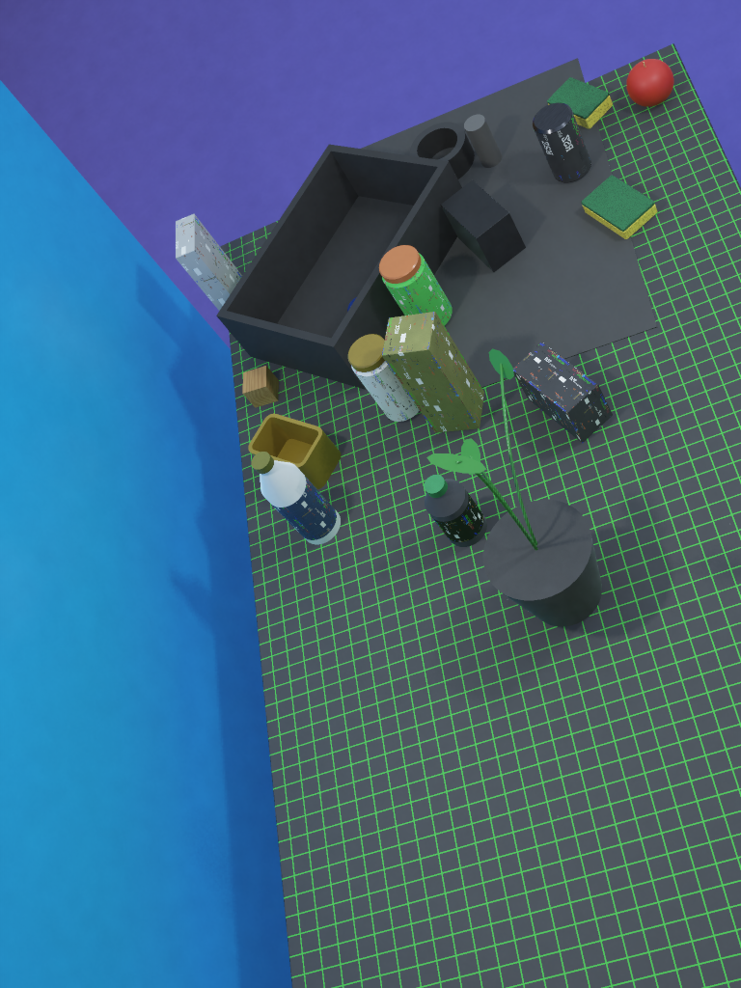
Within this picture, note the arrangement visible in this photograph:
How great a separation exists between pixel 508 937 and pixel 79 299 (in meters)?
1.181

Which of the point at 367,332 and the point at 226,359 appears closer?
the point at 367,332

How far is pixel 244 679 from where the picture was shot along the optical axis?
2.104 metres

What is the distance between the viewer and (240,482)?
240.7cm

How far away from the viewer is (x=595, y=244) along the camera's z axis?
1.985 m

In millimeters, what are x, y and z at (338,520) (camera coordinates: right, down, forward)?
(-50, 41, 1915)

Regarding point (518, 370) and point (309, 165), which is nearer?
point (518, 370)

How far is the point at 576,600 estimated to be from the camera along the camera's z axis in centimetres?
160.4

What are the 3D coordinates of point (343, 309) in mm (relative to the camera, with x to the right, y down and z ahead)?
(-47, -317, 2144)

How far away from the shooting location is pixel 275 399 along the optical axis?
2103 millimetres

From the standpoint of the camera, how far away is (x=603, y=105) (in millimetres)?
2107

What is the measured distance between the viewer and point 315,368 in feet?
6.775

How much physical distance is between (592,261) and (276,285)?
0.550 meters

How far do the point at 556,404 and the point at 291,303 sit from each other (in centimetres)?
63.2

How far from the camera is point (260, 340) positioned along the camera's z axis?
2085 mm

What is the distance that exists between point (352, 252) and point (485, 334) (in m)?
0.351
